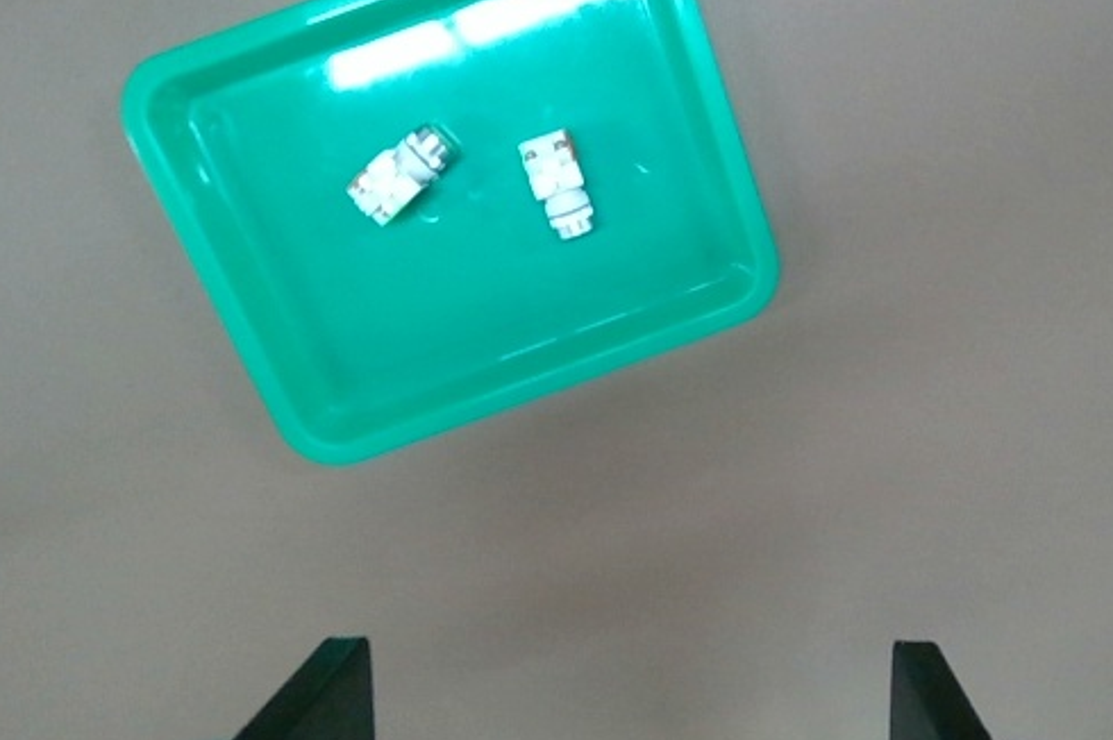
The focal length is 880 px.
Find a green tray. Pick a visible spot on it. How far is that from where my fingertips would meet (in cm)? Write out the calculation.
Where the fingertips would meet: pixel (635, 660), depth ≈ 16.4 cm
Green tray: pixel (414, 328), depth ≈ 57.2 cm
Forward = object depth - fingertip depth = 57.2 - 16.4 = 40.8 cm
Right of the fingertips ≈ -16.9 cm
Down from the fingertips ≈ -6.2 cm
Distance = √(forward² + right² + down²) = √(40.8² + (-16.9)² + (-6.2)²) = 44.6 cm
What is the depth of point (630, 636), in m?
0.65
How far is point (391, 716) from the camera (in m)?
0.64
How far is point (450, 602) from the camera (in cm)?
62.2
